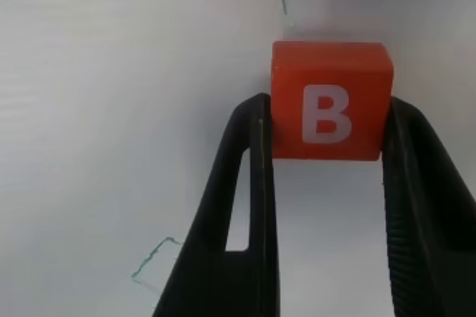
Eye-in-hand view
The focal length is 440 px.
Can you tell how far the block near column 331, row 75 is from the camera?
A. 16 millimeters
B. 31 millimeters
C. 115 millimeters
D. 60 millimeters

C. 115 millimeters

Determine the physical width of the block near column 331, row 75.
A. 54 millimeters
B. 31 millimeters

B. 31 millimeters

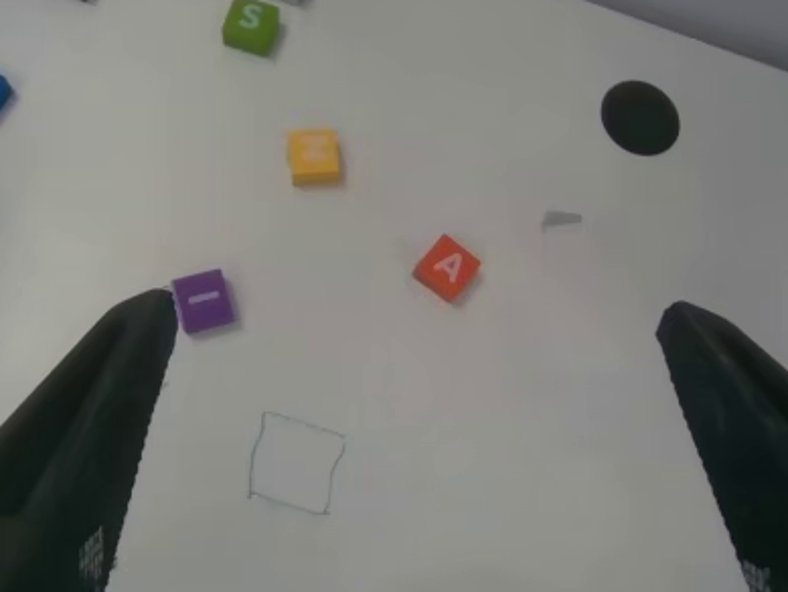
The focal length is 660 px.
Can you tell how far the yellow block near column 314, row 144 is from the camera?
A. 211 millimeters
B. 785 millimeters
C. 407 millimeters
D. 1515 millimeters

C. 407 millimeters

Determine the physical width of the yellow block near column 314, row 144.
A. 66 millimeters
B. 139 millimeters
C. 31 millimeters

C. 31 millimeters

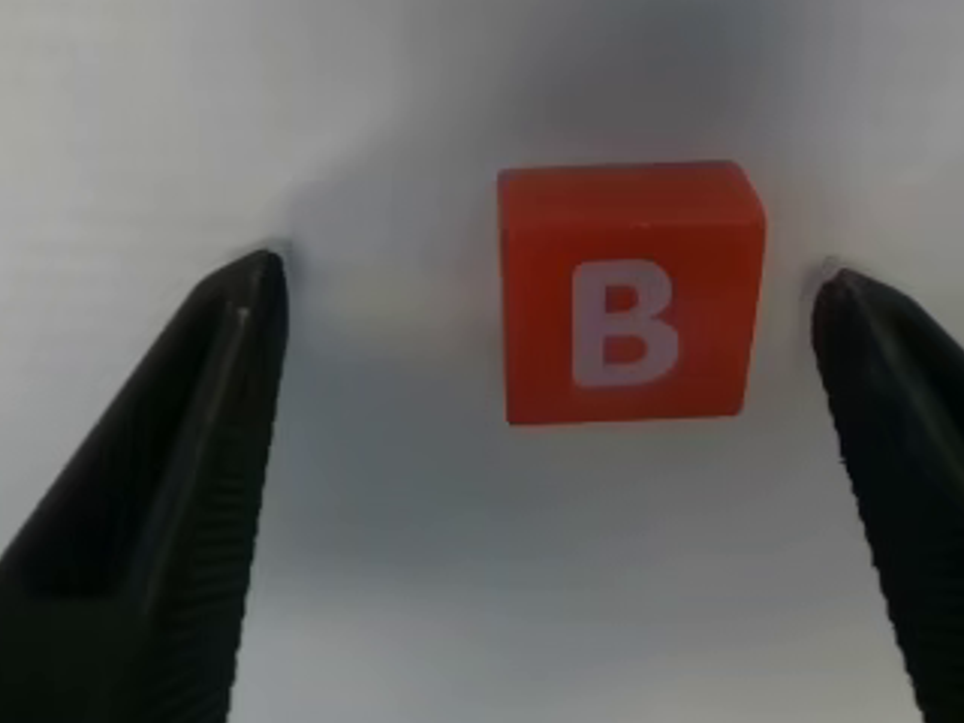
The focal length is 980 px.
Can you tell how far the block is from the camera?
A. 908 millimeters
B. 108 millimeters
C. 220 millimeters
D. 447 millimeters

B. 108 millimeters

